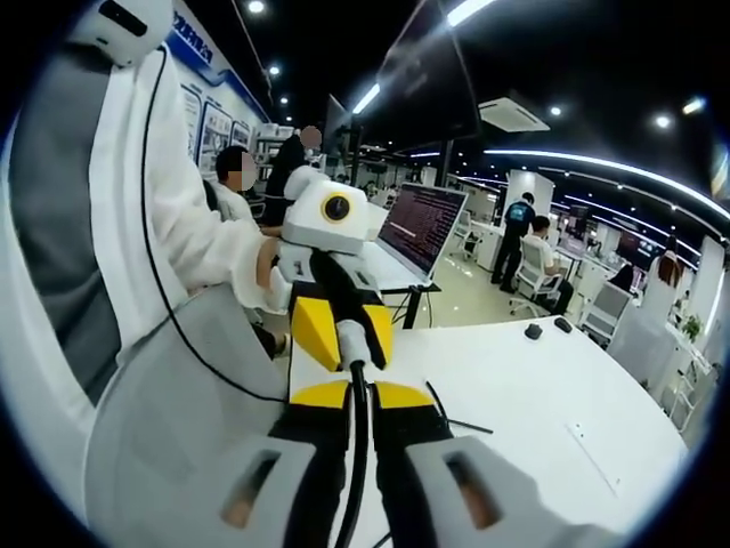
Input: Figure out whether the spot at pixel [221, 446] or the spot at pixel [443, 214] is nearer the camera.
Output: The spot at pixel [221, 446]
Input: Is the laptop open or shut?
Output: Open, with its screen on
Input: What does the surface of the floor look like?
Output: The floor is pale, smooth and shiny, with reflections of the lights on it.
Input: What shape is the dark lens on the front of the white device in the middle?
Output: The lens is round, with a yellow ring around it.
